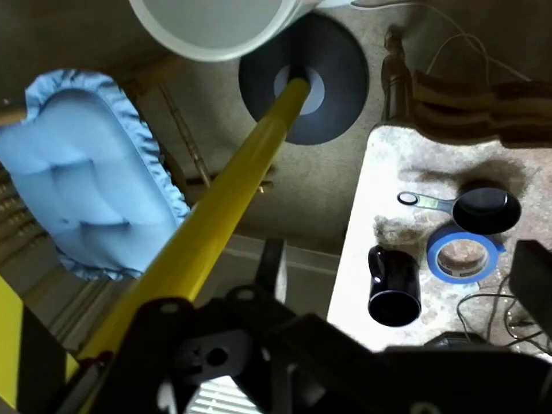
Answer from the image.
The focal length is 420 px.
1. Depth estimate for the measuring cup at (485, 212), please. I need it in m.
Approx. 0.628 meters.
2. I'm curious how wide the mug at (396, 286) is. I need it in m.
Approx. 0.076 meters.
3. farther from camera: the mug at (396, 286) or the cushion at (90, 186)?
The cushion.
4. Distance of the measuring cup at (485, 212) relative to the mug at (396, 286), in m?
Approx. 0.172 meters.
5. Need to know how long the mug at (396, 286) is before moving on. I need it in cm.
Approx. 12.3 centimeters.
